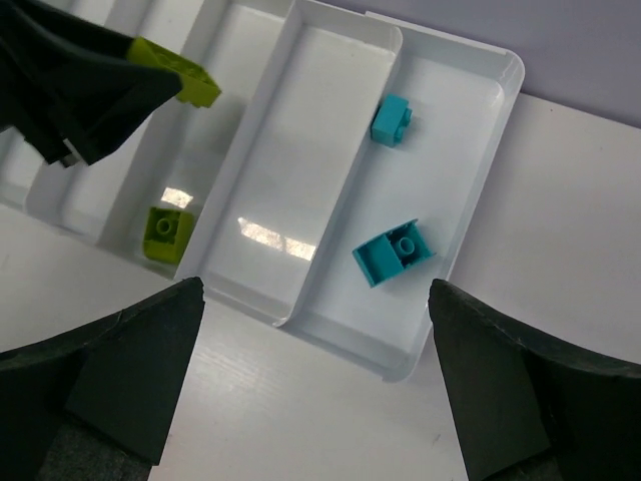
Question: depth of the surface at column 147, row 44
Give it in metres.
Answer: I'd estimate 0.278 metres.

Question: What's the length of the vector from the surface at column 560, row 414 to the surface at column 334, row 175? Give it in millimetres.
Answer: Somewhere around 297 millimetres.

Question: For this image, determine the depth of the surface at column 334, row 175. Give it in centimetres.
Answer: It's about 34.7 centimetres away.

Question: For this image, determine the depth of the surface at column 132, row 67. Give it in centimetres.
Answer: It's about 23.8 centimetres away.

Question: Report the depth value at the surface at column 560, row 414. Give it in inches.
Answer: The surface at column 560, row 414 sits about 2.5 inches away.

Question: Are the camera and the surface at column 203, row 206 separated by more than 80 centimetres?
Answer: no

